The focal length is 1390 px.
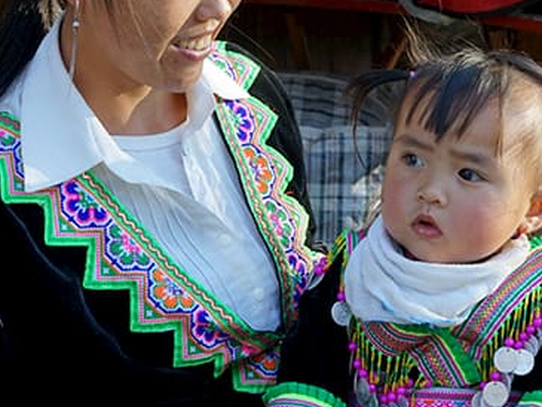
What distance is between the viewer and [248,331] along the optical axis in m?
2.09

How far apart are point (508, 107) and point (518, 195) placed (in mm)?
123

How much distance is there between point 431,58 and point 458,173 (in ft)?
0.88

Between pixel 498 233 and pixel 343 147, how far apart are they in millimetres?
1517

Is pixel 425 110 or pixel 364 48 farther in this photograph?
pixel 364 48

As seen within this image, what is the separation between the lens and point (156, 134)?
2113mm

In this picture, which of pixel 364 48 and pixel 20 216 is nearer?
pixel 20 216

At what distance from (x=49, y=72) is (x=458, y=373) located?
733mm

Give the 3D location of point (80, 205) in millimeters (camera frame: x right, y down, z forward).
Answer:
(-271, 3, 1983)

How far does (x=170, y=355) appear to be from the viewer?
202 cm

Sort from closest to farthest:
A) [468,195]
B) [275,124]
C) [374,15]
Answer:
[468,195], [275,124], [374,15]

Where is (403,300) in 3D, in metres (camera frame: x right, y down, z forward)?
(0.18, 0.13, 1.89)

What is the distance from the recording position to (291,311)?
217 cm

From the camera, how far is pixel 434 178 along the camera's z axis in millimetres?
1894

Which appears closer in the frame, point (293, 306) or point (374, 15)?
point (293, 306)

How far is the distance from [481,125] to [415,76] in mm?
161

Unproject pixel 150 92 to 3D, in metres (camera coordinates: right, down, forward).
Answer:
(-0.18, -0.17, 2.13)

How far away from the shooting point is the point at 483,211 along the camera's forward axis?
188cm

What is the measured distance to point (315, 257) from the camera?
7.37 ft

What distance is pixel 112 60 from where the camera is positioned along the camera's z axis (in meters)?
2.00

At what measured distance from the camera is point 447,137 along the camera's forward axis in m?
1.90

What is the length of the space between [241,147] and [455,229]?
43 centimetres

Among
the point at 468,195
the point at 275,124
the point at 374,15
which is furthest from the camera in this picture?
the point at 374,15
